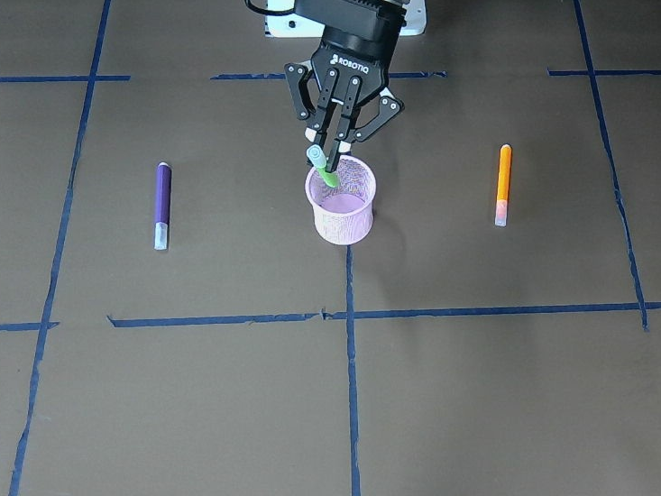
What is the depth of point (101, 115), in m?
0.939
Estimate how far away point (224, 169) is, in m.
0.917
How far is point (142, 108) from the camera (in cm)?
95.5
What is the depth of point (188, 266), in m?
0.852
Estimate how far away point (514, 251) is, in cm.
88.7
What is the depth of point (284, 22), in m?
1.011
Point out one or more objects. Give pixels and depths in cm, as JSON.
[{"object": "orange highlighter pen", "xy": [502, 193], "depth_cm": 91.6}, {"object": "purple highlighter pen", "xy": [163, 170], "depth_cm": 90.2}]
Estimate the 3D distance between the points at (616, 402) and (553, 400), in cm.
8.3
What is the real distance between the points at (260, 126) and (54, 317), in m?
0.389
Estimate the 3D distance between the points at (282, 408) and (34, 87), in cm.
63.6
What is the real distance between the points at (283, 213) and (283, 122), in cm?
15.8
